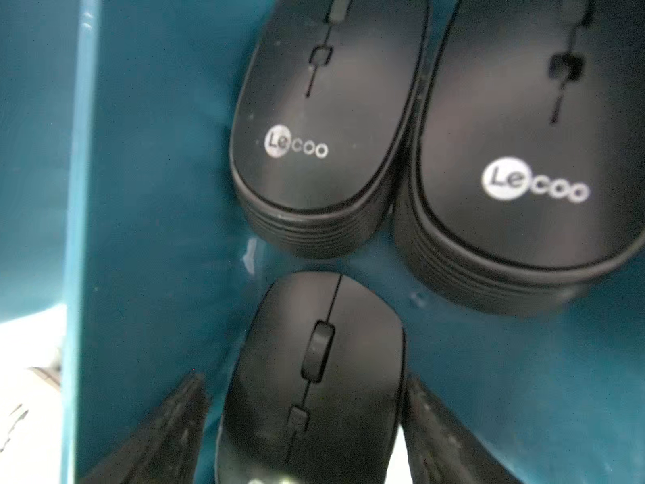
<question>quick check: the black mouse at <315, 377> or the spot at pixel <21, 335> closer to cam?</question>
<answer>the black mouse at <315, 377></answer>
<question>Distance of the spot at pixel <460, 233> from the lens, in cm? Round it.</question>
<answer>7 centimetres</answer>
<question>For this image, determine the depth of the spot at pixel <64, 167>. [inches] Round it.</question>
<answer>4 inches</answer>
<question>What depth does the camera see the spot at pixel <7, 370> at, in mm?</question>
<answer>167 millimetres</answer>
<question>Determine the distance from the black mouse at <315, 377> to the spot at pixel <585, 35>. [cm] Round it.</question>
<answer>11 centimetres</answer>
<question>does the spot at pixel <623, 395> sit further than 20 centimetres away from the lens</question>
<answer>no</answer>
